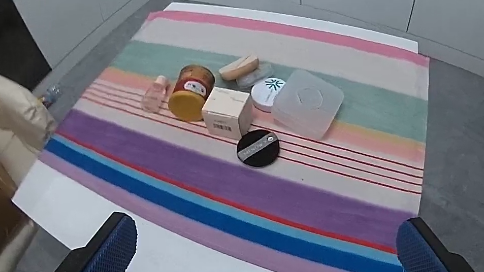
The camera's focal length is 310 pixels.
I'd like the distance from the camera to the frosted plastic container at pixel <307, 104>.
40.5 cm
Width of the frosted plastic container at pixel <307, 104> please.
7.9 cm
How far from the camera would you say the cream armchair is?
46.3 cm
